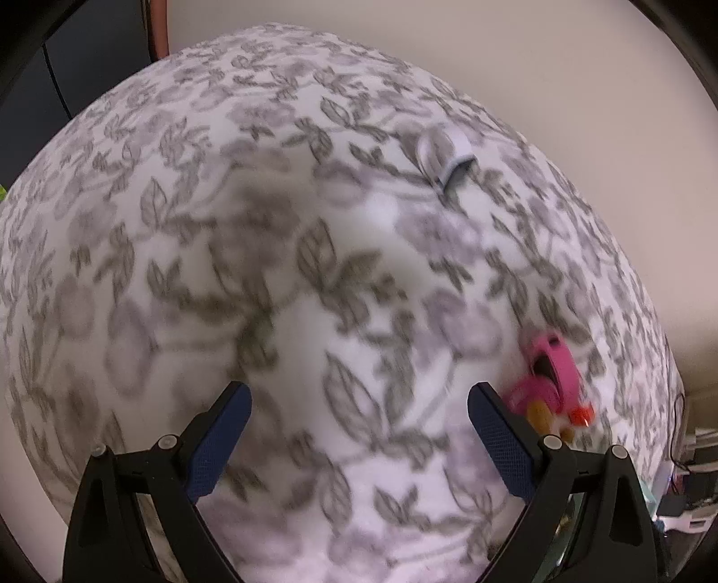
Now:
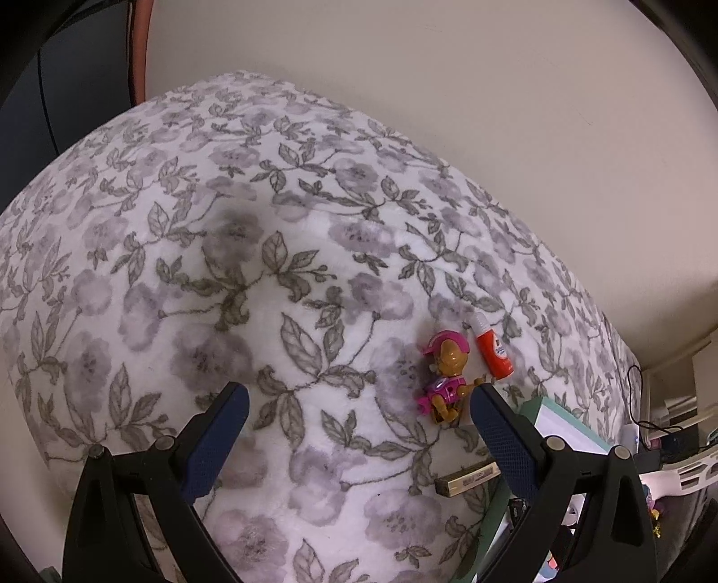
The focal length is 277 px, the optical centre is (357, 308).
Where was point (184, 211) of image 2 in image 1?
[188, 191]
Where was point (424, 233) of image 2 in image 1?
[513, 232]
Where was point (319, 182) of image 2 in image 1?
[378, 149]
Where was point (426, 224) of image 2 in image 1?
[515, 220]
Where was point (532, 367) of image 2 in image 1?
[605, 408]
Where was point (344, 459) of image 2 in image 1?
[395, 538]
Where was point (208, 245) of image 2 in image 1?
[218, 242]
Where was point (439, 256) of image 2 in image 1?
[532, 266]
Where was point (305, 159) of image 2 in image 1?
[357, 119]
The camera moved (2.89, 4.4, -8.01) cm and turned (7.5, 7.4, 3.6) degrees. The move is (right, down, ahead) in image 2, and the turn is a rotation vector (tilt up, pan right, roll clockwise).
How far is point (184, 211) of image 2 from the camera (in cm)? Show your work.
Same point in image 1: (188, 191)
Lens distortion: too large to triangulate
Estimated depth ≈ 24.3 cm
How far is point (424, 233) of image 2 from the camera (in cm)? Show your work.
Same point in image 1: (513, 232)
Lens distortion: too large to triangulate
Estimated depth ≈ 32.3 cm
